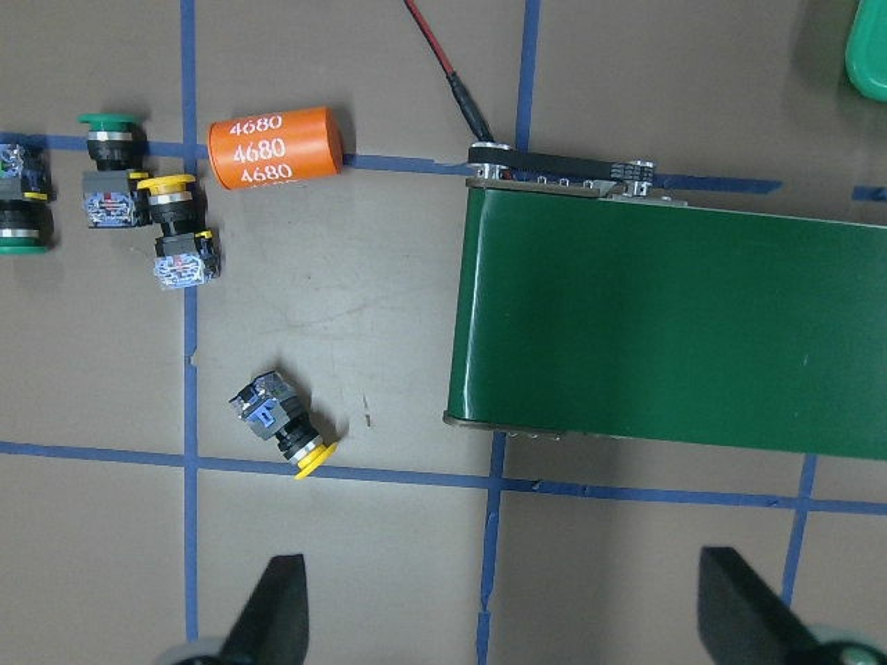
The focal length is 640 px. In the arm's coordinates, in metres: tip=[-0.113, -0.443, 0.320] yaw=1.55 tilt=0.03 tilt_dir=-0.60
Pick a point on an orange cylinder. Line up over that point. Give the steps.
Orange cylinder: at (269, 148)
Spot straight below the gripper: (476, 368)
Offset right in the image ≈ -0.133 m
Offset up in the image ≈ 0.143 m
Image right, in the arm's axes = (cos(yaw), sin(yaw)) = (cos(1.55), sin(1.55)) = (0.021, 1.000)
Image up, in the arm's axes = (-sin(yaw), cos(yaw)) = (-1.000, 0.021)
Move = offset right × image right + offset up × image up = -0.133 × (0.021, 1.000) + 0.143 × (-1.000, 0.021) = (-0.146, -0.130) m
New position = tip + move = (-0.113, -0.443) + (-0.146, -0.130) = (-0.259, -0.573) m
Distance to move = √((-0.146)² + (-0.130)²) = 0.195 m
Lined up before moving (within 0.02 m)? 0.195 ≥ 0.02, so no
